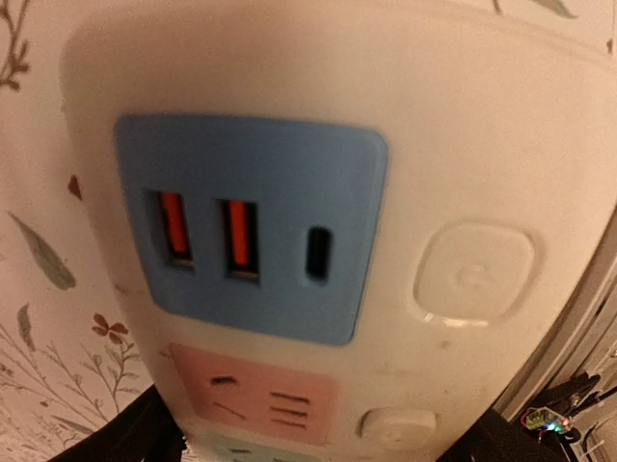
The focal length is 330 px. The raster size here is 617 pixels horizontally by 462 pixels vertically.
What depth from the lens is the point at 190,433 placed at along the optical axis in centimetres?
7.3

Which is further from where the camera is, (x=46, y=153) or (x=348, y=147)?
(x=46, y=153)

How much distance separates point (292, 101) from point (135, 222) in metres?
0.03

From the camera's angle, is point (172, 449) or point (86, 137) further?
point (172, 449)

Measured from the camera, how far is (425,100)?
31 mm

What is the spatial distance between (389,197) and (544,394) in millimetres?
236

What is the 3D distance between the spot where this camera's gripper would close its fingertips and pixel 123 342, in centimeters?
6.7

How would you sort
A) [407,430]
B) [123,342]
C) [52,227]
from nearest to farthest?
[407,430]
[52,227]
[123,342]

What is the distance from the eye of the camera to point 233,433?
0.07m

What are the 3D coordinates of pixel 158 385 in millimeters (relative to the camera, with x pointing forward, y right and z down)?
(62, -32, 35)

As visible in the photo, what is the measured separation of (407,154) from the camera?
3.3 centimetres

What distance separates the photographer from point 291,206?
1.44 inches

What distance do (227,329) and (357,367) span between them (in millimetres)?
21

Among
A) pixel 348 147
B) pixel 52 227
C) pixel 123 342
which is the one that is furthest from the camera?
pixel 123 342

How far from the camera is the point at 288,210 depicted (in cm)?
3.7

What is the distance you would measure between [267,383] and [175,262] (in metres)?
0.03

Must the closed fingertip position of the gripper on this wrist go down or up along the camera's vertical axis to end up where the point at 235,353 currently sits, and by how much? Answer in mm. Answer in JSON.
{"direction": "up", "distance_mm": 32}

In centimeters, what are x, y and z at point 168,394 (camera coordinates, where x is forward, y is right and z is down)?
(6.3, -3.1, 3.8)

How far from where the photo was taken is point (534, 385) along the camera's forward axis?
161 millimetres

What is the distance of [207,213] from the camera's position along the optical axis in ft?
0.13

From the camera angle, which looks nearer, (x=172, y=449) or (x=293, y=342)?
(x=293, y=342)

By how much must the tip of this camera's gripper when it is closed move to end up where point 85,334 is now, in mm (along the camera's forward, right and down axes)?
(6, -82, -13)

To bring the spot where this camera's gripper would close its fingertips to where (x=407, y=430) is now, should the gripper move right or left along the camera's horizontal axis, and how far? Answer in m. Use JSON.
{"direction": "right", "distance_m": 0.020}

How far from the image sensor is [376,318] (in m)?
0.04

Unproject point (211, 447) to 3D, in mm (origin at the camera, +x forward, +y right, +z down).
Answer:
(75, -26, 62)

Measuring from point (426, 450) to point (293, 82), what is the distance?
0.08 m

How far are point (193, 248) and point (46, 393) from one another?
0.571 ft
